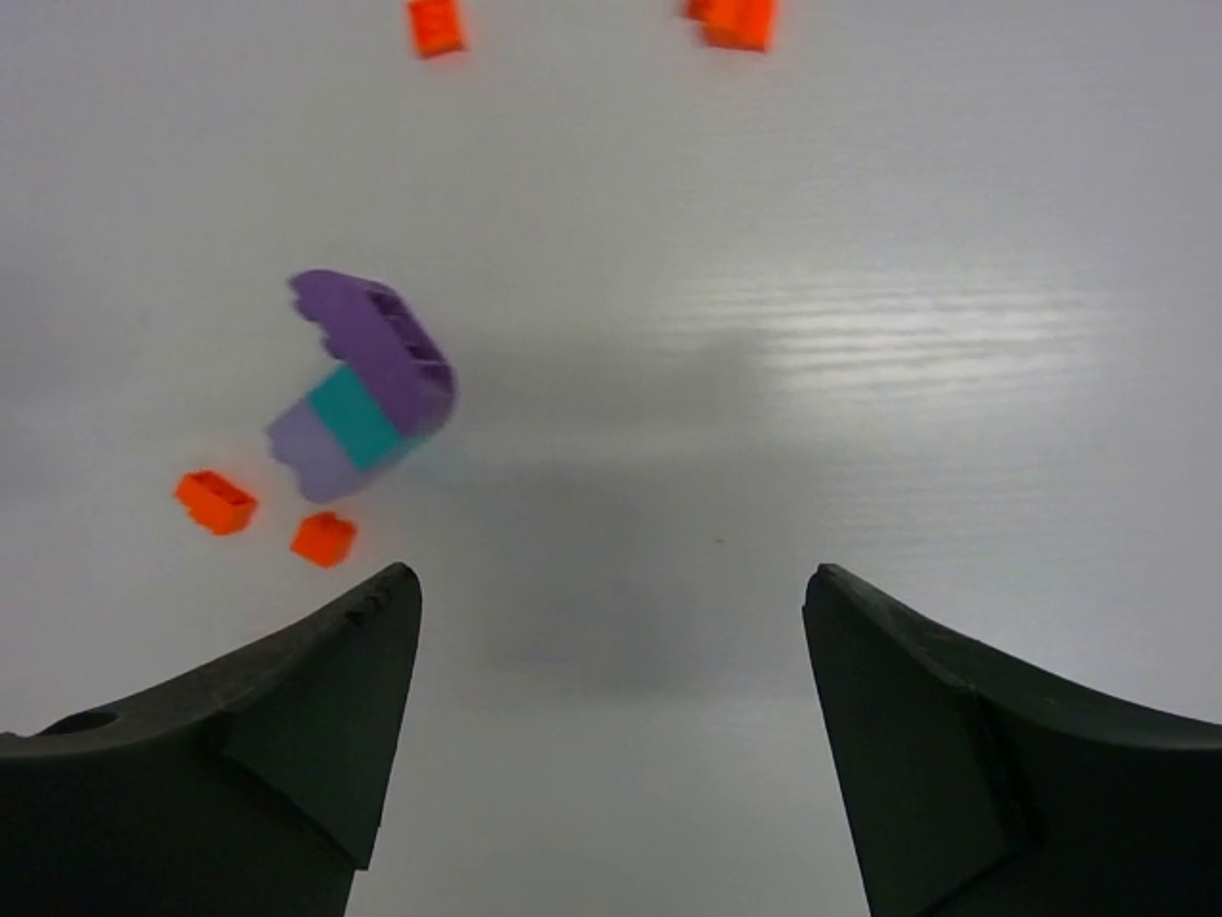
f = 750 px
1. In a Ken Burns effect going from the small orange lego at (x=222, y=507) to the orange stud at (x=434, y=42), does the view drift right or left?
right
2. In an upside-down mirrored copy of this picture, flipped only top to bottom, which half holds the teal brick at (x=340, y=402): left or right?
left
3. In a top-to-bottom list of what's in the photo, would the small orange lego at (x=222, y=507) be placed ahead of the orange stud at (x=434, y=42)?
no
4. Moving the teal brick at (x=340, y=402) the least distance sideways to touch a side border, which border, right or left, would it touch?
left
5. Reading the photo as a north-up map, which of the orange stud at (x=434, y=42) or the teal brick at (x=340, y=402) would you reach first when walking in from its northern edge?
the orange stud
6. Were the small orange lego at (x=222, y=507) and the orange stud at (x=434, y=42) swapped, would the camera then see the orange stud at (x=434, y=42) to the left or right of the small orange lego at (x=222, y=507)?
left
